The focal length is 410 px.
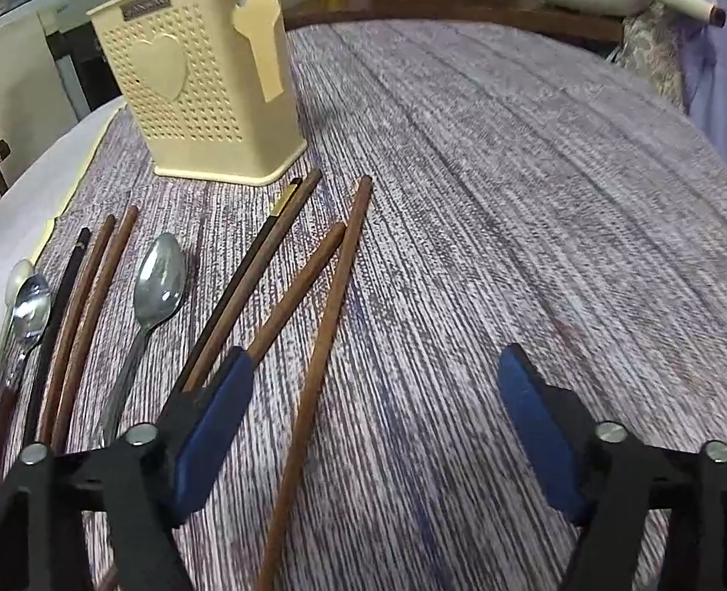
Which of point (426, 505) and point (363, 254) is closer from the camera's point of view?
point (426, 505)

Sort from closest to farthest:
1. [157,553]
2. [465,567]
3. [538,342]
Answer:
1. [157,553]
2. [465,567]
3. [538,342]

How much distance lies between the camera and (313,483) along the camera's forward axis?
0.141 m

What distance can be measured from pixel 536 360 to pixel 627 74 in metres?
0.402

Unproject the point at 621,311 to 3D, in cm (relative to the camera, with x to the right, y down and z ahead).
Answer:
(12.0, 1.1, 16.6)

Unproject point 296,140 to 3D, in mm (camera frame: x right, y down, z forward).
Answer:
(-51, -114, 288)

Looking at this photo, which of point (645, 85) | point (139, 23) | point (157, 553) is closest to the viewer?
point (157, 553)

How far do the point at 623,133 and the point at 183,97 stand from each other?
33.6cm

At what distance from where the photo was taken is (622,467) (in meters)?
0.062

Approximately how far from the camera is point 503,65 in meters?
0.377

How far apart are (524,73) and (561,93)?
0.060 meters

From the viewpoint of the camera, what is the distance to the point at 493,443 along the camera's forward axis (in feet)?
0.463

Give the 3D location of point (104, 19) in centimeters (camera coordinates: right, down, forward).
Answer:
(-18.7, -18.6, 19.7)

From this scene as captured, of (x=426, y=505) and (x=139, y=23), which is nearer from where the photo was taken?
(x=426, y=505)

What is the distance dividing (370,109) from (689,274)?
0.911 ft

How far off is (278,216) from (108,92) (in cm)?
97.7

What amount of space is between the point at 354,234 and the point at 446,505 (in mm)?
145

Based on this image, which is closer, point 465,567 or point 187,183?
point 465,567

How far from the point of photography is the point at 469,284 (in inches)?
7.56

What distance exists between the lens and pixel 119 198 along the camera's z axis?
293 millimetres

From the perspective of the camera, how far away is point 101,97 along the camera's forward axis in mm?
839

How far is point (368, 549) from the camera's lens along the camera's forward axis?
12.2cm

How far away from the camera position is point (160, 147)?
11.33 inches
